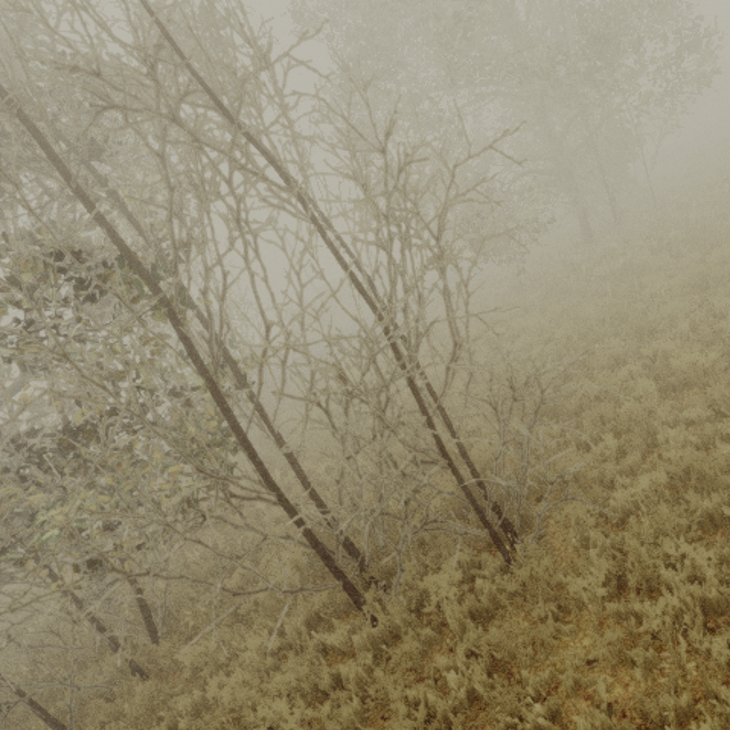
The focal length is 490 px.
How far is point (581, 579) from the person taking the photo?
4.90 m

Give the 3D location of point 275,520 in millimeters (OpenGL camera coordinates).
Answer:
(-1833, -3287, -10263)

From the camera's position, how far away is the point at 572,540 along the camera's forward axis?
5.44m

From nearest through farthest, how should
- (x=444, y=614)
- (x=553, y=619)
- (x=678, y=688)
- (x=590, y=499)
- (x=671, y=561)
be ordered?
1. (x=678, y=688)
2. (x=671, y=561)
3. (x=553, y=619)
4. (x=444, y=614)
5. (x=590, y=499)

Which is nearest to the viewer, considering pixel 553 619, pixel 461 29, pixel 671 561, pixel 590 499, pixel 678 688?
pixel 678 688

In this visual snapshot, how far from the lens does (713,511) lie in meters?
4.78

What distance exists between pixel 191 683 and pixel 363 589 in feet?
9.84

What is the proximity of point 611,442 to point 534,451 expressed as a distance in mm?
1379

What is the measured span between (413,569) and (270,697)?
217 cm

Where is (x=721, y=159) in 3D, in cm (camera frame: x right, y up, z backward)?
(1557, 890, -2038)

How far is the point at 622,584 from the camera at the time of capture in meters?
4.83

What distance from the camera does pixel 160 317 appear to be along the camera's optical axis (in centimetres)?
559

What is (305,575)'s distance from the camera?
786 cm

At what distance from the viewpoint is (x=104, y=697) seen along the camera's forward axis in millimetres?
7227

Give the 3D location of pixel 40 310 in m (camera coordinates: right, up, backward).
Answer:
(-2.45, 0.40, -3.97)

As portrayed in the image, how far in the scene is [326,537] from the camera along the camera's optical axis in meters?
8.57

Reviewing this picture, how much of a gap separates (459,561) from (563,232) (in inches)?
794

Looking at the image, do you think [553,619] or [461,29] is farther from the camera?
[461,29]

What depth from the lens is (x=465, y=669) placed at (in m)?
4.48

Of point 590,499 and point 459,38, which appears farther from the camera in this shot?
point 459,38

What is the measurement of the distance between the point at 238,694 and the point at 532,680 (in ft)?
10.5

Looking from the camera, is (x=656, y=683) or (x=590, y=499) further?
(x=590, y=499)
